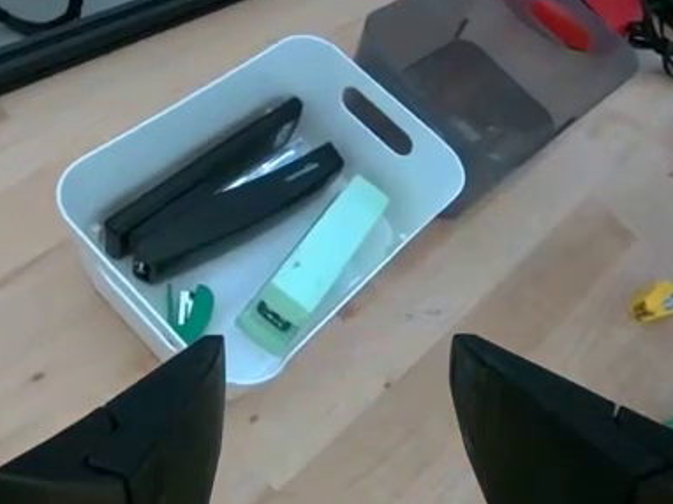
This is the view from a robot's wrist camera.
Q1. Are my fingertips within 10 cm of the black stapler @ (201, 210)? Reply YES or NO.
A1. NO

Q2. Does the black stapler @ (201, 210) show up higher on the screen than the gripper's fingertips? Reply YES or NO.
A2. YES

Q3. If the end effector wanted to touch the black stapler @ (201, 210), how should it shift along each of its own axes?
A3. 5.7 cm left, 3.1 cm down, 21.3 cm forward

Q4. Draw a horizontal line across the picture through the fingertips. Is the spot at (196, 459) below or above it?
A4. below

